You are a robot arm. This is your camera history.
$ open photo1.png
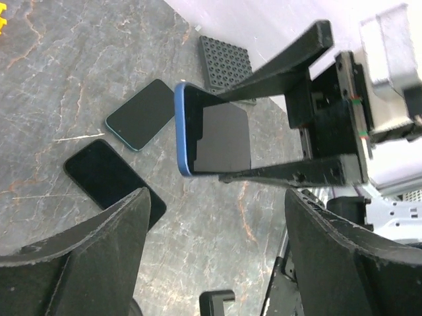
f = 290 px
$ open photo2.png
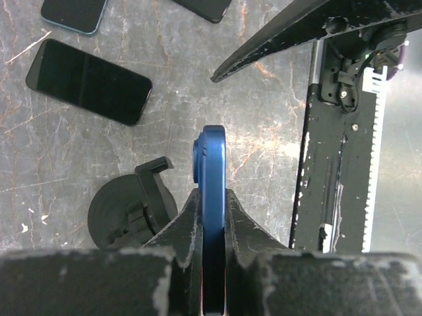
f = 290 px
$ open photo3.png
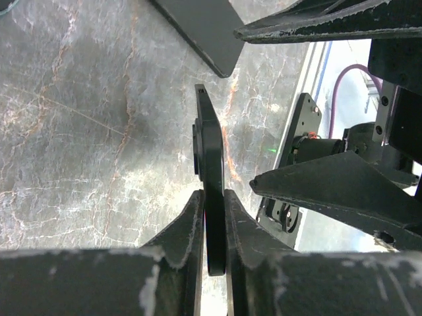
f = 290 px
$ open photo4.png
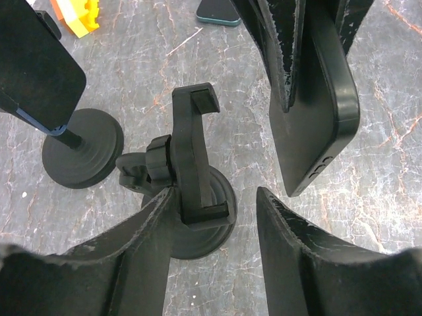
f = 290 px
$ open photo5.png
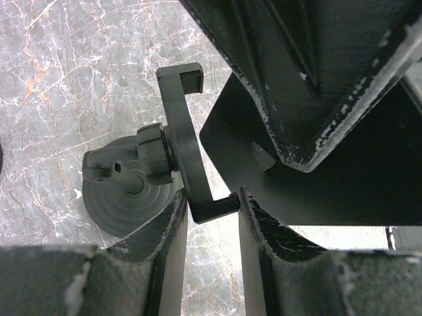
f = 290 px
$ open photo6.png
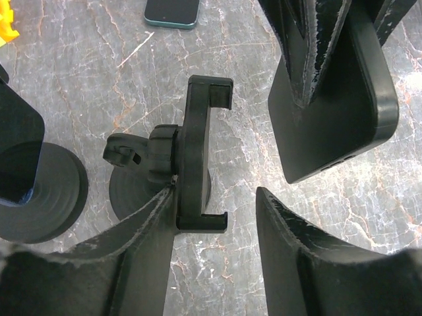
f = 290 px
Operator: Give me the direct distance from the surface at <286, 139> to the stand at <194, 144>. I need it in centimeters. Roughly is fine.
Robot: 8
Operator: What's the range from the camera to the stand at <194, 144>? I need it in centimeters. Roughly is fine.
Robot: 13
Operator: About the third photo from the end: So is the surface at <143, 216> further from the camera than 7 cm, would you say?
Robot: yes
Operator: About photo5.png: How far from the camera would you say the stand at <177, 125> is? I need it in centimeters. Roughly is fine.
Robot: 13
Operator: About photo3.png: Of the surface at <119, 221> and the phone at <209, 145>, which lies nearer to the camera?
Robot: phone at <209, 145>
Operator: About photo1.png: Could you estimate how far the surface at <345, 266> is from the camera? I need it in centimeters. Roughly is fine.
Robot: 7
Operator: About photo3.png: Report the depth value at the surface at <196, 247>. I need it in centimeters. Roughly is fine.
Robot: 7
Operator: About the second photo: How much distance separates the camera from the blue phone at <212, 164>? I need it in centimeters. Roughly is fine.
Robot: 9
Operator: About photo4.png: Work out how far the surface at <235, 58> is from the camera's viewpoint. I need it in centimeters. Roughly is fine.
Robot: 40
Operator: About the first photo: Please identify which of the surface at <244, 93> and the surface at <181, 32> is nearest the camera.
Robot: surface at <244, 93>
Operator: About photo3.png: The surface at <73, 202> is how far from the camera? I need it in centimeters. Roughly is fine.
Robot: 21
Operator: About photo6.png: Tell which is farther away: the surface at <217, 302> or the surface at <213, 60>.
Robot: surface at <213, 60>
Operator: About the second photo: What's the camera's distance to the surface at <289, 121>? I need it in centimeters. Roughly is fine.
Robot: 42
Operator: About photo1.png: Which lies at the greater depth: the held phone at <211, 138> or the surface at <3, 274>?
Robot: held phone at <211, 138>
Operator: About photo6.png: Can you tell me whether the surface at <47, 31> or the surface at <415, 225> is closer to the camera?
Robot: surface at <415, 225>
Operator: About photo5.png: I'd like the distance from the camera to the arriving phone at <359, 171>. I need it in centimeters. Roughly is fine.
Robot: 8
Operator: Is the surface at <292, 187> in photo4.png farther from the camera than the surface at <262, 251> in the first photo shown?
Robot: no
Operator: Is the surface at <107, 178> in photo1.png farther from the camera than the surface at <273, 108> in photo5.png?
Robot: yes
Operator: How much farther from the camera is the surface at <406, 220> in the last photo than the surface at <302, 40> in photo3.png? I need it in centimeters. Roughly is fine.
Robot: 20
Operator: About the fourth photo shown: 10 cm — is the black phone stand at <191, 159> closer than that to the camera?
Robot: no
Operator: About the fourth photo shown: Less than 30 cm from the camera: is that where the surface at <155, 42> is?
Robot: no
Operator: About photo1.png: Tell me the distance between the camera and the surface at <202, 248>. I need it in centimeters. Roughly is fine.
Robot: 45
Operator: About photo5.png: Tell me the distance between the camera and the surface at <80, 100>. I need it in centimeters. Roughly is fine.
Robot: 33
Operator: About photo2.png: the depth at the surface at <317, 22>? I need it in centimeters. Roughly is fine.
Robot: 13
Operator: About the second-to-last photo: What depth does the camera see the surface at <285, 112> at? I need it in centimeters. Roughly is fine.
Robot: 8
